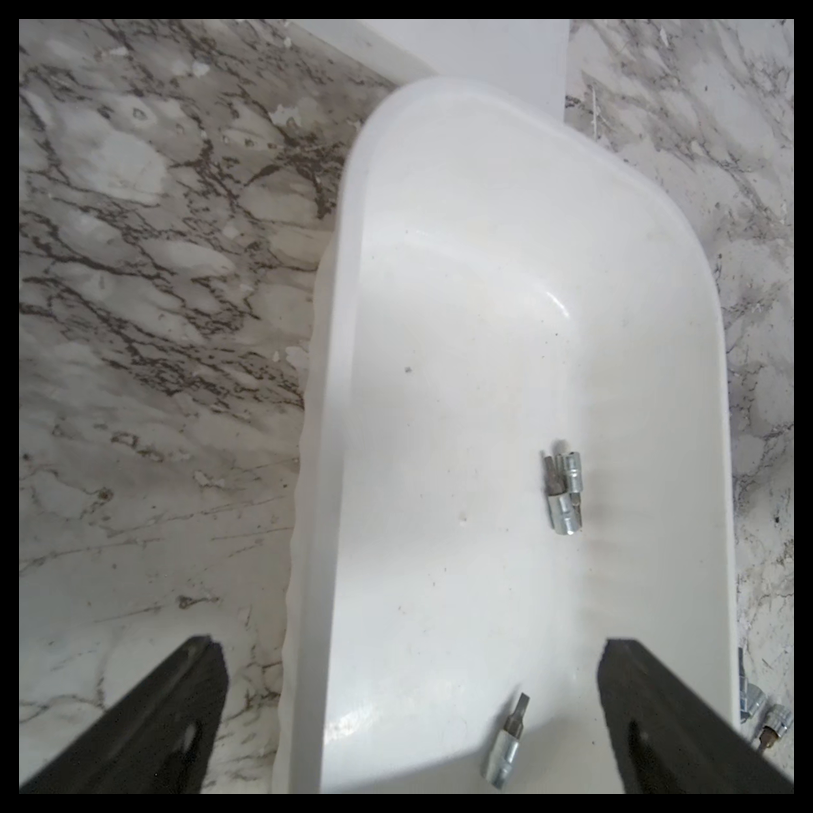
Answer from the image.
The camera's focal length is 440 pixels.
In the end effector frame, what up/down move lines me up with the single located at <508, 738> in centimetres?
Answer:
11.5 down
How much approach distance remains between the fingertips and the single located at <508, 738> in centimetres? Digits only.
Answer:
4.7
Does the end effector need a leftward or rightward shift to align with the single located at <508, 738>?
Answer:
right
